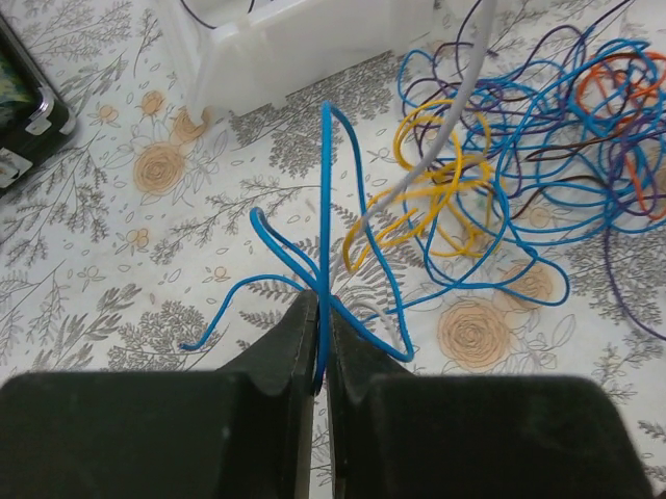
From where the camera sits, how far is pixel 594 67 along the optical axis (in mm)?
253

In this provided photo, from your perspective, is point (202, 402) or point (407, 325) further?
point (407, 325)

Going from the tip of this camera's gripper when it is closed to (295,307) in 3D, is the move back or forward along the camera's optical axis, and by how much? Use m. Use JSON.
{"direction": "back", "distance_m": 0.024}

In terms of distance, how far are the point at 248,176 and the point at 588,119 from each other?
0.217m

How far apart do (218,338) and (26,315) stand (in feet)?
0.474

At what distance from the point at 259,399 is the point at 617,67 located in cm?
31.4

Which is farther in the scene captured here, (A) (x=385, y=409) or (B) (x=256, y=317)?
(B) (x=256, y=317)

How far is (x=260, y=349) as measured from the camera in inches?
3.57

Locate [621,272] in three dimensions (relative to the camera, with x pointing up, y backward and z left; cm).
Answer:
(-1.1, -22.6, -16.7)

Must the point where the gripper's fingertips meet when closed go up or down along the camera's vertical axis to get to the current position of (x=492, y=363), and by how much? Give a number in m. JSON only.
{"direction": "down", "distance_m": 0.044}

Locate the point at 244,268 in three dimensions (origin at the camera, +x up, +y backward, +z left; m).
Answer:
(-0.010, -0.263, 0.052)

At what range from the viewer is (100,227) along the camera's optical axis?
0.288 m

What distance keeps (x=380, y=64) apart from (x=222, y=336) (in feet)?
0.692

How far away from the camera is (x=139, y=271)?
0.275 m

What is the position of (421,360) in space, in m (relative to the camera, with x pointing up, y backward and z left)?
(-0.061, -0.233, -0.056)

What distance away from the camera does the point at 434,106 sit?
26.4 centimetres

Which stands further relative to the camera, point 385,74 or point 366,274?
point 385,74

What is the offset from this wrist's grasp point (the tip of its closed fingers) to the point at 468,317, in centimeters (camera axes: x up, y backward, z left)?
(-1.9, -8.5, -8.4)

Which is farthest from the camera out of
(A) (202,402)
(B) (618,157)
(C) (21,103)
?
(C) (21,103)

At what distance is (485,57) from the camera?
26.9 centimetres

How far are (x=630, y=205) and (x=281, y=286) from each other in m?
0.211

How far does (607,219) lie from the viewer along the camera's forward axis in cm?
23.2

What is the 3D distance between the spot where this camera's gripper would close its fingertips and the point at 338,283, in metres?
0.102

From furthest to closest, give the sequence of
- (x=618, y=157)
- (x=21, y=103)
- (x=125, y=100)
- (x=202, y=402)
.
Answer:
(x=125, y=100)
(x=21, y=103)
(x=618, y=157)
(x=202, y=402)

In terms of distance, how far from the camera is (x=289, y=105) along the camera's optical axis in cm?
28.6

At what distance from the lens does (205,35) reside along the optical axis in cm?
29.3

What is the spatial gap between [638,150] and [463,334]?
0.495ft
